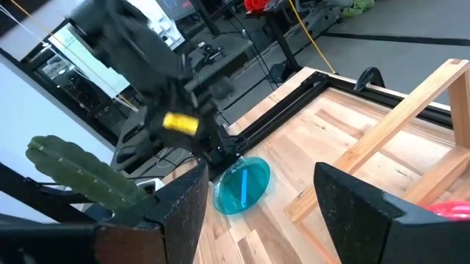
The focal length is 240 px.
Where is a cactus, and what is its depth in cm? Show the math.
Pixel: (69, 164)
Endpoints: (75, 191), (96, 157)
Size in pixels = sqrt((96 - 75)**2 + (191 - 157)**2) = 40 px
Physical size ~ 6.9 cm
Distance from the camera = focal length * physical size / size in pixels = 240 * 6.9 / 40 = 41.4 cm
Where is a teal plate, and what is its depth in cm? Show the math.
Pixel: (242, 185)
Endpoints: (220, 212), (262, 159)
Size in pixels = sqrt((262 - 220)**2 + (212 - 159)**2) = 68 px
Physical size ~ 15.9 cm
Distance from the camera = focal length * physical size / size in pixels = 240 * 15.9 / 68 = 56.1 cm
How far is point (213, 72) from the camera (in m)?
0.896
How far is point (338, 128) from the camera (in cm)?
52.7
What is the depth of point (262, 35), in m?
3.613
